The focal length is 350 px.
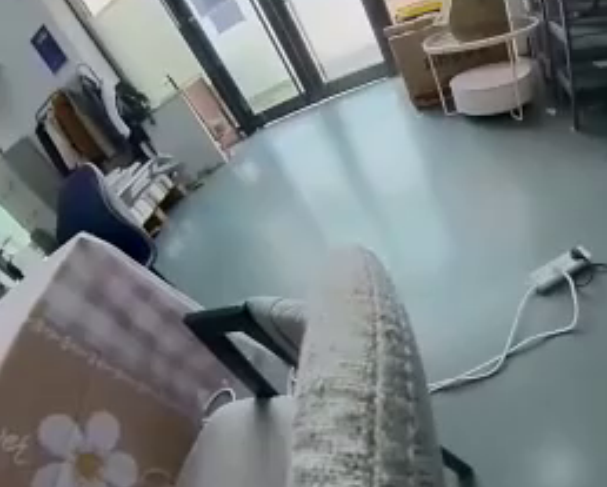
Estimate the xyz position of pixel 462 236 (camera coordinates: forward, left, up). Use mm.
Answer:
(1218, -566, 44)

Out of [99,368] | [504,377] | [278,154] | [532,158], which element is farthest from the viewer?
[278,154]

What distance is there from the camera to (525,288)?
2.978 feet

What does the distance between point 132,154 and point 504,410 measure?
381.8 centimetres

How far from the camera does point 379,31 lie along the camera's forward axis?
9.737ft

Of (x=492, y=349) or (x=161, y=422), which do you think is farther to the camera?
(x=492, y=349)

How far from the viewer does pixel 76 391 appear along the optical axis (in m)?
0.513

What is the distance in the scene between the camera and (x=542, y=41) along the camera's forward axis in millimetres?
1600

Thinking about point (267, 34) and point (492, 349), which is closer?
point (492, 349)

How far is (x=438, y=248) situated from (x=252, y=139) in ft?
9.465

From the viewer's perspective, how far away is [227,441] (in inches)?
20.31

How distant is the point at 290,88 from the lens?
3532mm

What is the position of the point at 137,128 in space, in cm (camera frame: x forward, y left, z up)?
(349.8, 159.2, 112.6)

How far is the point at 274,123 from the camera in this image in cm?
378.7

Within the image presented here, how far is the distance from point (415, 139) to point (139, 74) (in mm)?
3120

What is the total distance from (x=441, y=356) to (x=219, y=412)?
24.45 inches

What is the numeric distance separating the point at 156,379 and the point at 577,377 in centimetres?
93.8

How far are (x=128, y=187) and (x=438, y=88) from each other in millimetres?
2445

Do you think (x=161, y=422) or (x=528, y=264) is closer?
(x=161, y=422)

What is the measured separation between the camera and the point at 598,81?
137.0 centimetres

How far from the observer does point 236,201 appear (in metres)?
2.646

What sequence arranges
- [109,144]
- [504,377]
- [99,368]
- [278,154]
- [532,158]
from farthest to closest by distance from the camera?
1. [109,144]
2. [278,154]
3. [532,158]
4. [504,377]
5. [99,368]

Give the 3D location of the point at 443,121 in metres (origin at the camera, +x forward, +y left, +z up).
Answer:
(2.028, -0.787, 0.759)
